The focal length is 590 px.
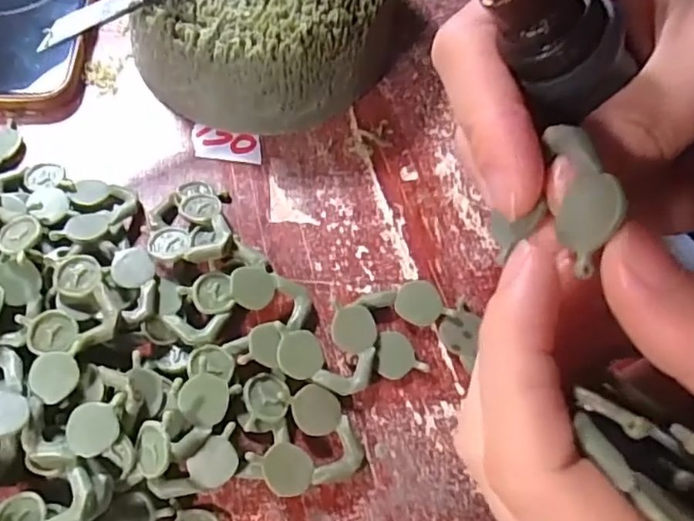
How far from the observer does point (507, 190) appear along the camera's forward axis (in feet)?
0.43

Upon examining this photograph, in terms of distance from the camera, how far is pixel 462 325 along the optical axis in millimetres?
205

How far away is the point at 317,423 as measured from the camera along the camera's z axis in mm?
185

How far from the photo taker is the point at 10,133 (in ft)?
0.72

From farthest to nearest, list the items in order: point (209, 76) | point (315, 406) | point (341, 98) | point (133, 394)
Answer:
point (341, 98) → point (209, 76) → point (315, 406) → point (133, 394)

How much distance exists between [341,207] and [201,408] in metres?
0.09

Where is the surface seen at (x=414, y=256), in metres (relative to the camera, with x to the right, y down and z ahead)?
(0.023, -0.001, 0.220)

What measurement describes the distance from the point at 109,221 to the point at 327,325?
88 mm

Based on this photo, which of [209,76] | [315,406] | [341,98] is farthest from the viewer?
[341,98]

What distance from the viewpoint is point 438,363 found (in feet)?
0.67

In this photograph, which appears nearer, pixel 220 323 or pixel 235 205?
pixel 220 323

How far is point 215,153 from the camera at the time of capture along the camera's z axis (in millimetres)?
230

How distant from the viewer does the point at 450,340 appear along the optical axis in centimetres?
20.3

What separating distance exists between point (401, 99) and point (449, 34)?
10.9cm

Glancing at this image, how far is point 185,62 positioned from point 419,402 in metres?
0.15

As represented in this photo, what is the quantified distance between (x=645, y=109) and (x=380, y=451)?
0.12 metres

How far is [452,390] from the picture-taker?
0.20m

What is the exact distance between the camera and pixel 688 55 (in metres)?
0.14

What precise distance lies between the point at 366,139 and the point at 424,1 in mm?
82

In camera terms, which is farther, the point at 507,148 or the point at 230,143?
the point at 230,143

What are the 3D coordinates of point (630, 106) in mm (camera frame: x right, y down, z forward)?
(59, -33, 138)

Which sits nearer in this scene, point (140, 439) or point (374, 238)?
point (140, 439)

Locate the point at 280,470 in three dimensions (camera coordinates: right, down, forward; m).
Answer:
(-0.021, 0.063, 0.175)
